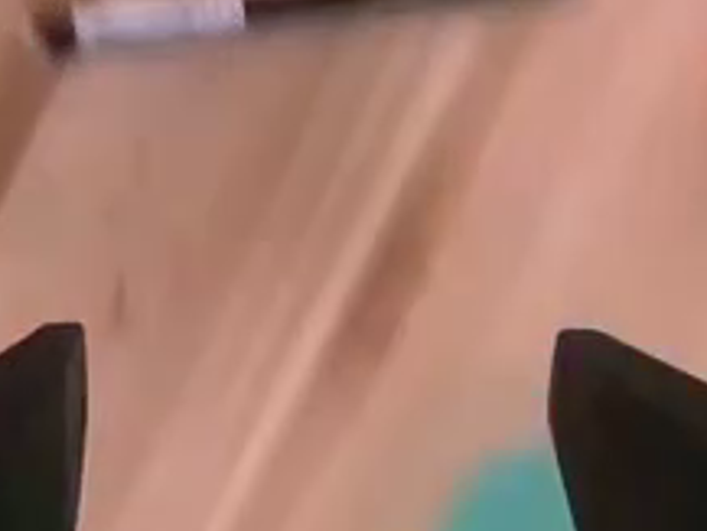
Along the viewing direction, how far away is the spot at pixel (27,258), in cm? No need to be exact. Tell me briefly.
The z-distance from the camera to the spot at pixel (27,258) is 26 cm.
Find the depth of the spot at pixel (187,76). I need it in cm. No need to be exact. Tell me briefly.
The camera sees the spot at pixel (187,76) at a depth of 26 cm.
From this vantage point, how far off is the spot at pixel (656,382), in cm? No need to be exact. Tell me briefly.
The distance between the lens and the spot at pixel (656,382) is 10 cm.
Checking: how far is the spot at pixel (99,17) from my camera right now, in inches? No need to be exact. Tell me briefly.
The distance between the lens and the spot at pixel (99,17) is 10 in.
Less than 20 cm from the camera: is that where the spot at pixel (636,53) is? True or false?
false
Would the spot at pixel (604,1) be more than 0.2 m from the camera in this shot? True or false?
true
